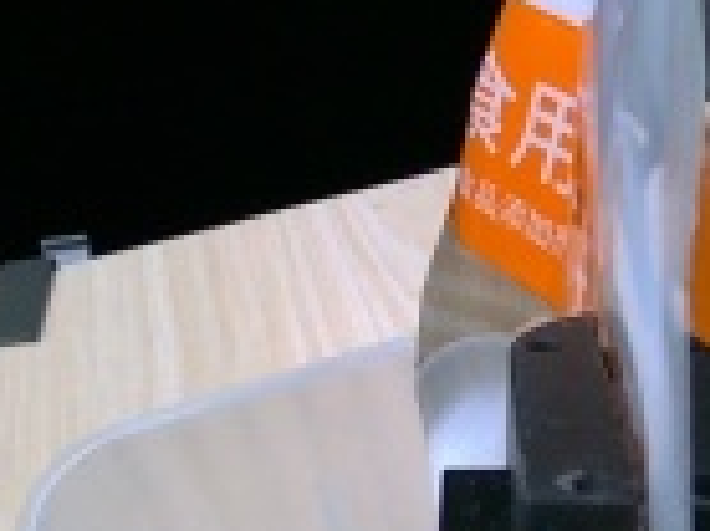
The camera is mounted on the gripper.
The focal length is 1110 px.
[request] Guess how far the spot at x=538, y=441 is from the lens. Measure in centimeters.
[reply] 8.4 centimeters.
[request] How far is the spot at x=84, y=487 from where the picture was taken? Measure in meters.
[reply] 0.268 meters.
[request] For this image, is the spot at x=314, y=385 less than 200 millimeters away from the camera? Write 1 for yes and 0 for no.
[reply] 0
